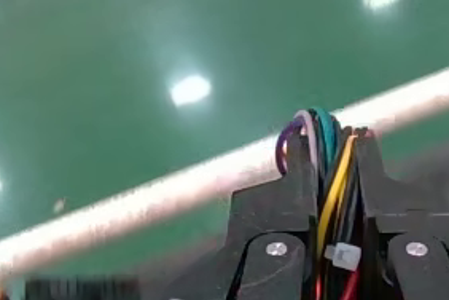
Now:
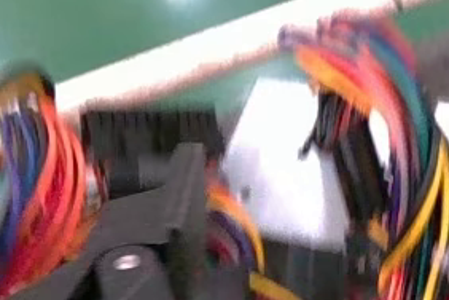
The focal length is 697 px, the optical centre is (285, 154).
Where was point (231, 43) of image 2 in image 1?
[175, 190]
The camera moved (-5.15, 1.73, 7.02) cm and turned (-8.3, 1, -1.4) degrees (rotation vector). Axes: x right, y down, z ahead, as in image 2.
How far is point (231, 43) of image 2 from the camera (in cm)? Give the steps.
In image 1: (175, 190)
Lens distortion: small
Corrected for the turn = (175, 190) rotated by (8.3, -1, 1.4) degrees = (162, 86)
Disparity in x = 162 − 231 = -69 px
Pixels from centre = 162 − 285 = -123 px
Depth = (focal length × move right − pixels from centre × move ahead) ÷ disparity = (697 × (-5.15) − (-123) × 7.02) ÷ (-69) = (-3589.55 − (-863.46)) ÷ (-69) = -2726.09 ÷ (-69) = 39.5 cm
